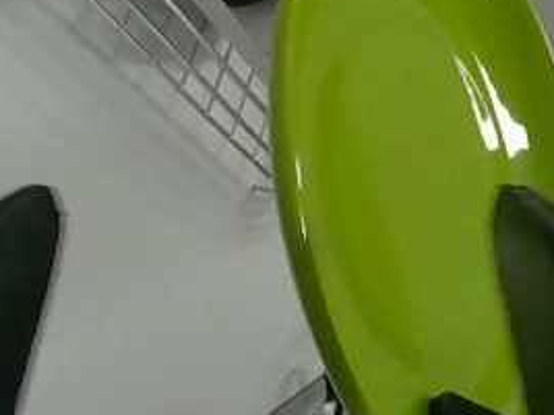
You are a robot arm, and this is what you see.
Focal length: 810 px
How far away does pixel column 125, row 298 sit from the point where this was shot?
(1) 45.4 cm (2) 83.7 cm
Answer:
(1)
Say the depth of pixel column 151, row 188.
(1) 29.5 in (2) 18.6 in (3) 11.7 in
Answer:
(2)
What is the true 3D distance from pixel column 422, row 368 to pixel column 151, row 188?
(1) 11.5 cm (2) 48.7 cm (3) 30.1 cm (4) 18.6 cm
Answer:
(3)
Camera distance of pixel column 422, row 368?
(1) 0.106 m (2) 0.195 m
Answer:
(2)
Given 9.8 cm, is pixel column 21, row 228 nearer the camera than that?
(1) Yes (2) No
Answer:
(2)
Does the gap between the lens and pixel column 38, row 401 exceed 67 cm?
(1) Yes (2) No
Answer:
(2)
